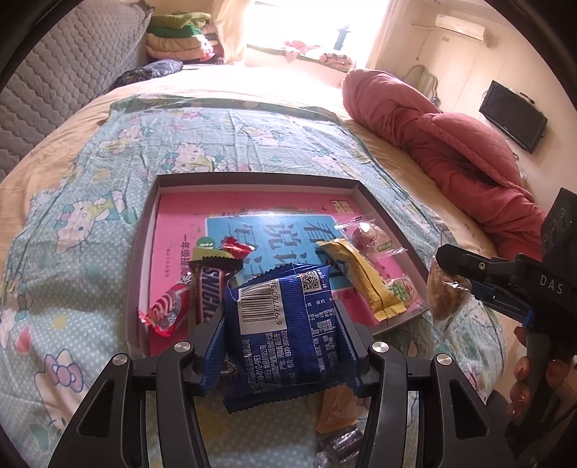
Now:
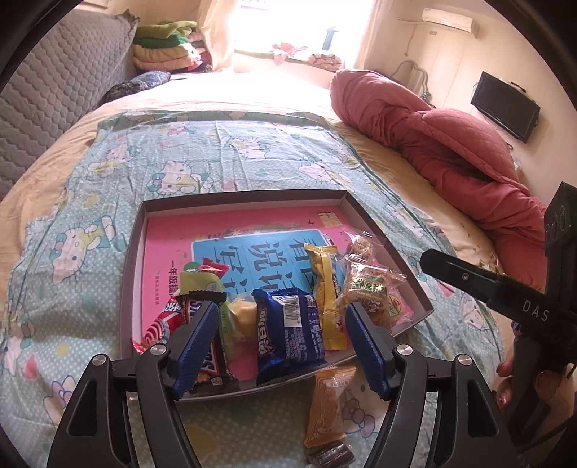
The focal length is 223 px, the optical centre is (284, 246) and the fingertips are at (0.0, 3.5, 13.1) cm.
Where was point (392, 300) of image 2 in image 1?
[405, 285]
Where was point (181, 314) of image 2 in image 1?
[193, 283]
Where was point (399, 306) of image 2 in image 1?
[412, 292]
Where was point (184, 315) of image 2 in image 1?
[195, 281]
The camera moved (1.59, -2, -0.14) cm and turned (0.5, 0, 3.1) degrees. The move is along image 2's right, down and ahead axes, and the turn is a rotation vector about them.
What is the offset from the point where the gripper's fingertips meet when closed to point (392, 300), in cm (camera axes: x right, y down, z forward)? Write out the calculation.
Same point in image 1: (405, 285)
Lens distortion: too large to triangulate
Estimated depth ≈ 20.8 cm
Right of the camera ≈ 11.2 cm
Down from the camera ≈ 5.6 cm
Offset = (right, down, depth) − fingertips = (11.2, 5.6, 20.8) − (0.0, 3.5, 13.1) = (11.2, 2.1, 7.7) cm
Between the fingers? no
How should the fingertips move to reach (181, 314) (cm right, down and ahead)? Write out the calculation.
Same point in image 1: (193, 283)
Lens distortion: too large to triangulate
Estimated depth ≈ 15.9 cm
Right of the camera ≈ -8.2 cm
Down from the camera ≈ 5.4 cm
Offset = (right, down, depth) − fingertips = (-8.2, 5.4, 15.9) − (0.0, 3.5, 13.1) = (-8.2, 1.9, 2.8) cm
Between the fingers? no
